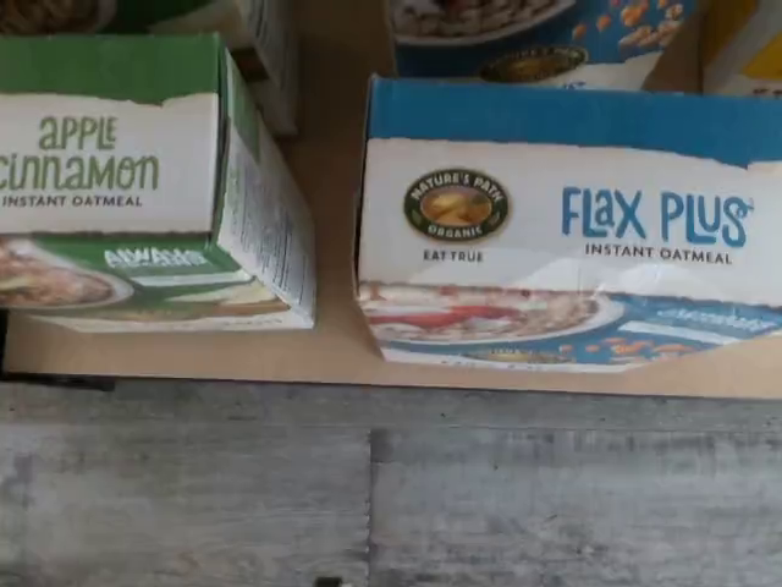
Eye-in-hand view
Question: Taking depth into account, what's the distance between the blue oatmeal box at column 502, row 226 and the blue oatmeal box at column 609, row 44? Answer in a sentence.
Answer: I get 17.0 centimeters.

